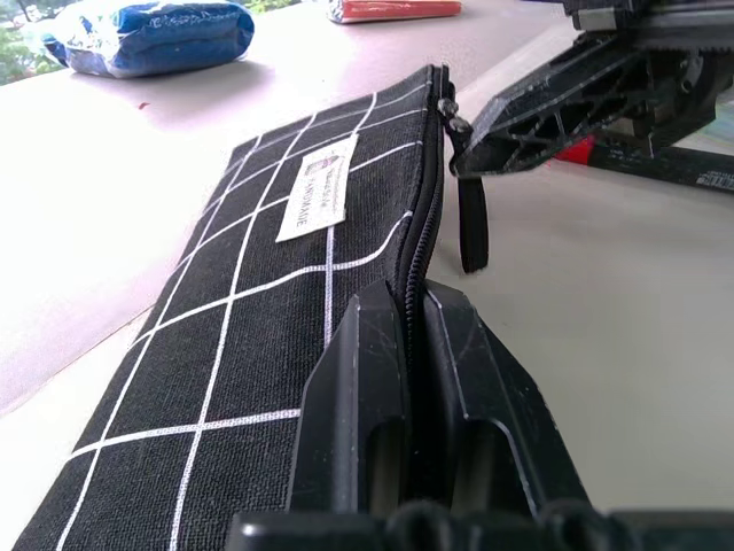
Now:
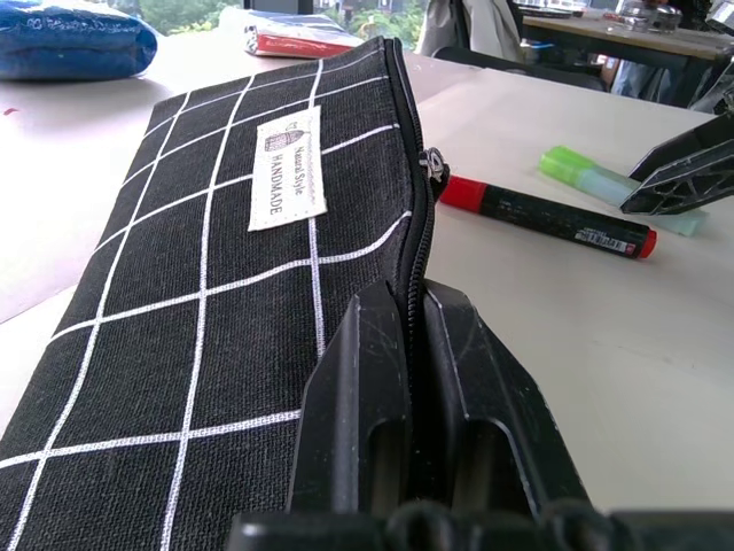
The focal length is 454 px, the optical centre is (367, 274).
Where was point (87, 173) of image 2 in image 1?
[215, 155]
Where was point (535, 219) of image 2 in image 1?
[650, 167]
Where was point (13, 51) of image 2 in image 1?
[140, 50]
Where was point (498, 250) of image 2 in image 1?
[610, 201]
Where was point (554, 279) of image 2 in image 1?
[673, 227]
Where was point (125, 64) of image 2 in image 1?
[229, 49]
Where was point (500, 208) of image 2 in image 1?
[611, 157]
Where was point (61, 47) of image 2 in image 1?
[177, 41]
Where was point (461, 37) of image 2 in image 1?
out of view
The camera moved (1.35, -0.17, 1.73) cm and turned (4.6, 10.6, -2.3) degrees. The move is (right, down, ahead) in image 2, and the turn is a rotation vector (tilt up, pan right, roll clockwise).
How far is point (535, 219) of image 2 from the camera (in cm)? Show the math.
In image 1: (650, 167)
Lens distortion: small
With the camera's turn undone = (650, 167) rotated by (-4.6, -10.6, 2.3) degrees = (544, 221)
Shift in x = 544 − 535 = 9 px, too small to triangulate
Estimated depth ≈ 25.0 cm
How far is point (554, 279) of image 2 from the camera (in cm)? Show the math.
In image 1: (673, 227)
Lens distortion: small
With the camera's turn undone = (673, 227) rotated by (-4.6, -10.6, 2.3) degrees = (563, 276)
Shift in x = 563 − 554 = 9 px, too small to triangulate
Estimated depth ≈ 22.4 cm
